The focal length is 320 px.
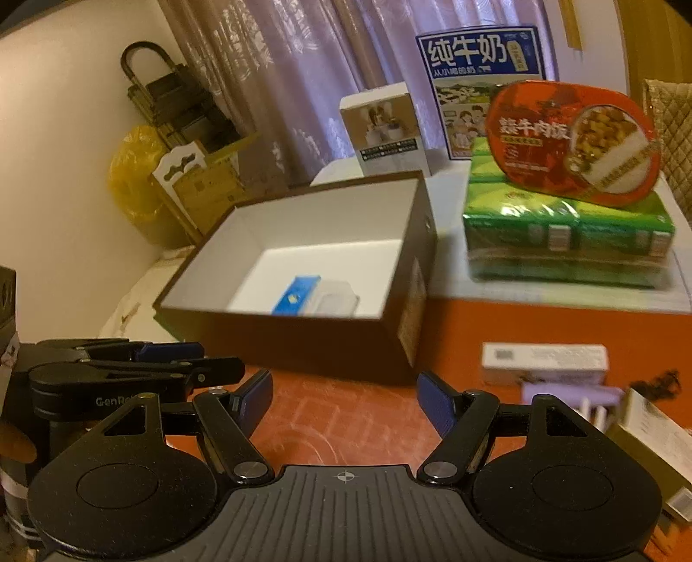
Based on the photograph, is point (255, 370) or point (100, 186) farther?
point (100, 186)

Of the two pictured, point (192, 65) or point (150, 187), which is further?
point (192, 65)

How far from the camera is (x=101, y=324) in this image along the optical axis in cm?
133.1

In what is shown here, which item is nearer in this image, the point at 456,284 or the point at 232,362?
the point at 232,362

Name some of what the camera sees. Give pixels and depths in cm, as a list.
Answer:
- white carton [545, 363]: 25.0 cm

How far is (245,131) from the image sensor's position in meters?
1.78

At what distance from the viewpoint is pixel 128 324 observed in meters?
1.24

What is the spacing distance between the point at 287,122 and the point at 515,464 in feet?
6.31

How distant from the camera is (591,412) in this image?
0.22 metres

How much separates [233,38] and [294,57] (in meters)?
0.39

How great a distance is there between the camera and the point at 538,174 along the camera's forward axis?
30.0cm

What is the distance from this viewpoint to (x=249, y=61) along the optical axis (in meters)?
1.37

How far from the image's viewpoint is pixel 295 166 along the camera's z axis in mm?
1877

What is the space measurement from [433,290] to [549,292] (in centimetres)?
15.0

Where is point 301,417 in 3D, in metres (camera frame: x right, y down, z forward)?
(-0.050, 0.133, 0.345)

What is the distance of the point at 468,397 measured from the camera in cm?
9.4

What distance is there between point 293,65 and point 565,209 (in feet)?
5.29

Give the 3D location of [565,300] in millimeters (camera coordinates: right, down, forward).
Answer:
(260, 2, 318)
